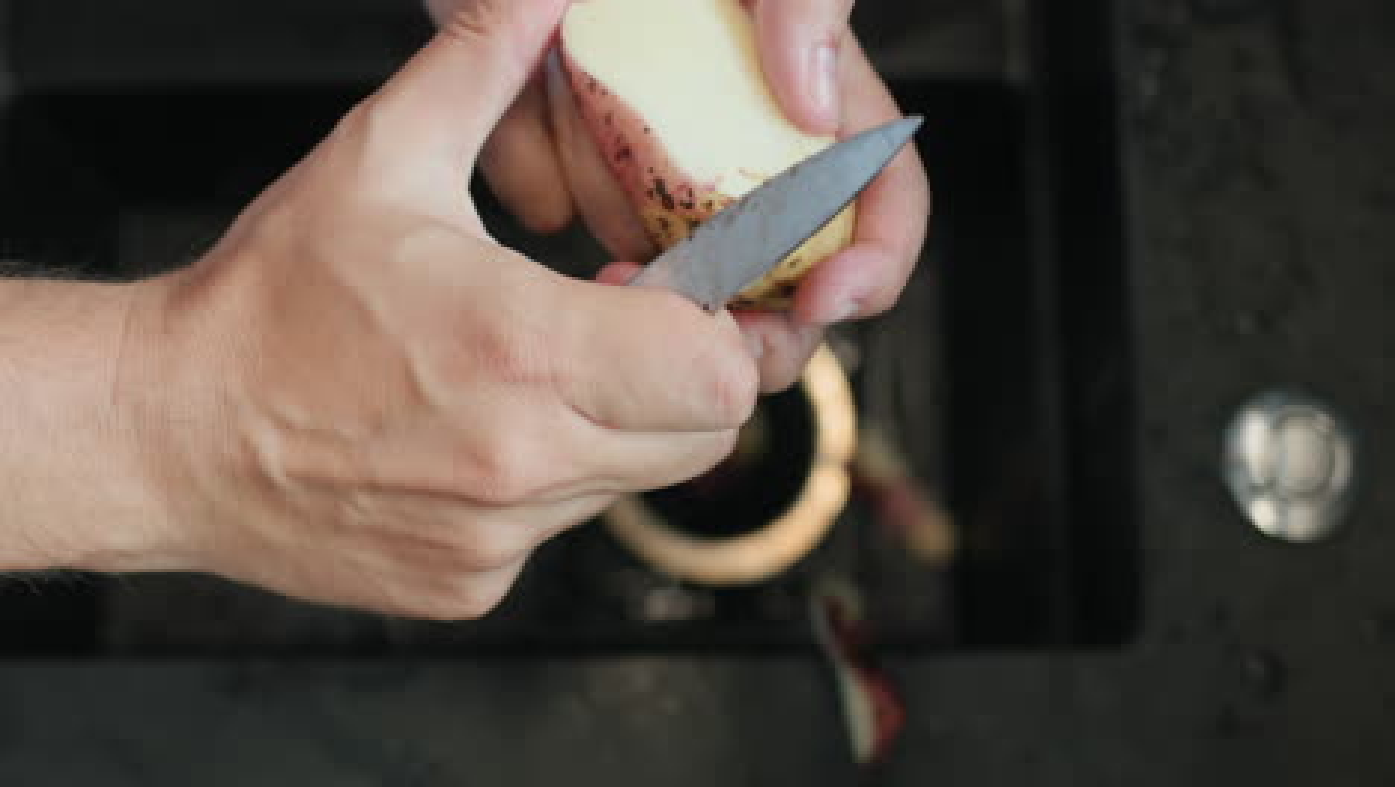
Prompt: How far is the paring knife at [773, 219] to the peel scraps in sink at [856, 672]? (in metres) No need to be exact.
Response: 0.16

Prompt: how long is the peel scraps in sink at [856, 672] actually, not in the image
(in metres) No need to be exact.
Response: 0.05

Prompt: Which one is more distant from the lens: the peel scraps in sink at [856, 672] or the paring knife at [773, 219]?
Response: peel scraps in sink

